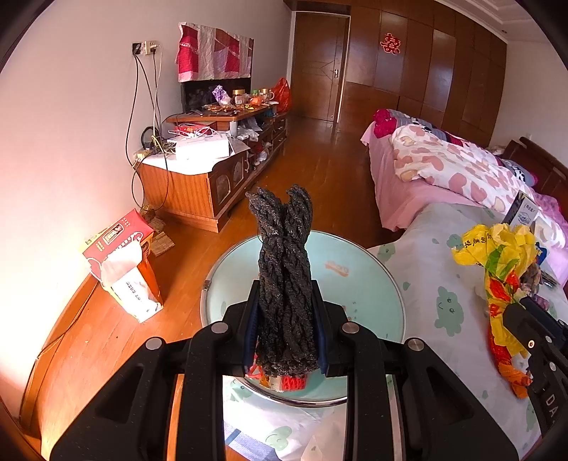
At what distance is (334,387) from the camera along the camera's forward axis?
0.485 ft

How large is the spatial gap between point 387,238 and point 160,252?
129.3cm

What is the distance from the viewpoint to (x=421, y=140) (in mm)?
999

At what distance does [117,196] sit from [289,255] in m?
1.152

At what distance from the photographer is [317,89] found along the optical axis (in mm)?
3177

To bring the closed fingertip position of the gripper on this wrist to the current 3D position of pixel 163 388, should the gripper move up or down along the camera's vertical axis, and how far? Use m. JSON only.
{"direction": "down", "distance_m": 0.017}

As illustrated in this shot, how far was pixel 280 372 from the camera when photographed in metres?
0.087

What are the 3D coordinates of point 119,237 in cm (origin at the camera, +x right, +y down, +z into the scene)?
(-69.0, 1.8, 73.0)

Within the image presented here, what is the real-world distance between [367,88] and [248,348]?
3.497m

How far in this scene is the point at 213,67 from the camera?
1020mm

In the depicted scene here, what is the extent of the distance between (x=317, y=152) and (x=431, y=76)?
7.521 feet

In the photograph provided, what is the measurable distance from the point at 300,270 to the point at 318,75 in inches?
157.78

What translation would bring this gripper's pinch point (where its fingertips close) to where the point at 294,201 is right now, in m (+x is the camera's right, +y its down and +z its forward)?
(0.007, -0.055, 0.011)

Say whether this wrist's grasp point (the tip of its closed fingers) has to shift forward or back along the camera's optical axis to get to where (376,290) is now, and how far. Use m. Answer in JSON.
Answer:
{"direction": "forward", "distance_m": 0.131}

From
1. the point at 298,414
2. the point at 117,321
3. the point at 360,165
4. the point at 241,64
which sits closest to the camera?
the point at 298,414

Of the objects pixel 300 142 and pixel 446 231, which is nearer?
pixel 446 231

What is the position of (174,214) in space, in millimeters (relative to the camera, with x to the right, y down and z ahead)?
(-626, -105, 1133)

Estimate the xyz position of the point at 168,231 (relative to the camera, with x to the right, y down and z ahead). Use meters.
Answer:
(-0.660, -0.012, 1.127)

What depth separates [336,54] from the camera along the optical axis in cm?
264.5

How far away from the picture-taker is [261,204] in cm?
14.1

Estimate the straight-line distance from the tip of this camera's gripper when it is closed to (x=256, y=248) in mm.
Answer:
153

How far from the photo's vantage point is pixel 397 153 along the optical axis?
39.94 inches

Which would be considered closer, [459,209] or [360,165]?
[459,209]

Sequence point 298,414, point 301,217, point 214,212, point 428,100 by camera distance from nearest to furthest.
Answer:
1. point 301,217
2. point 298,414
3. point 214,212
4. point 428,100

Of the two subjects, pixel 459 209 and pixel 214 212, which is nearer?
pixel 459 209

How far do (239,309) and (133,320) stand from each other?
0.936 meters

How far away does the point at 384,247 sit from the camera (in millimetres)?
345
